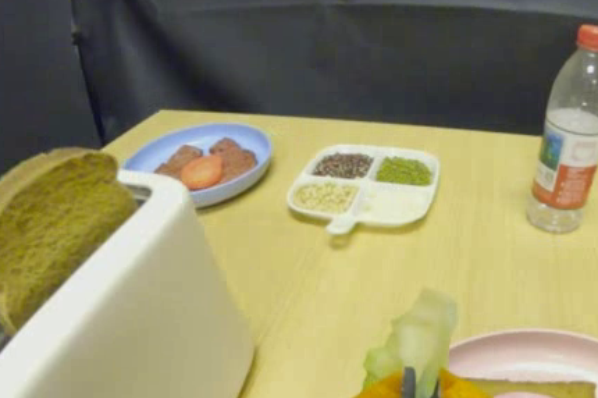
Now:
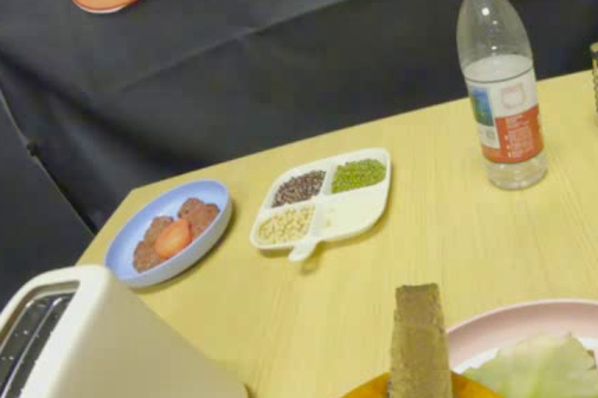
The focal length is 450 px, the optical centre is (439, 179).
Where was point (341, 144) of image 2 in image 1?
[393, 137]
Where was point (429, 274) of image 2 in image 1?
[455, 282]
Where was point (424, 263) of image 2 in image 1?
[453, 271]
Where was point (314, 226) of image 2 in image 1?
[355, 206]
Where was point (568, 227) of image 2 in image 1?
[587, 275]
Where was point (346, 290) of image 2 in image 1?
[373, 275]
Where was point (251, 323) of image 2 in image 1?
[265, 283]
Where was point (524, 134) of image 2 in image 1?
[578, 186]
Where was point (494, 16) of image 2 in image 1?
[595, 75]
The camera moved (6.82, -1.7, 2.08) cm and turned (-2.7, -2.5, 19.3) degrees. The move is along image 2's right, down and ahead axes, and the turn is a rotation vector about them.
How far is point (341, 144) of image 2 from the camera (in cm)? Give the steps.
Same point in image 1: (393, 137)
Lens distortion: too large to triangulate
Depth by eye ~ 61.6 cm
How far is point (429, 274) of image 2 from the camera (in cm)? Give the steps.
Same point in image 1: (455, 282)
Lens distortion: too large to triangulate
Depth by eye ~ 35.9 cm
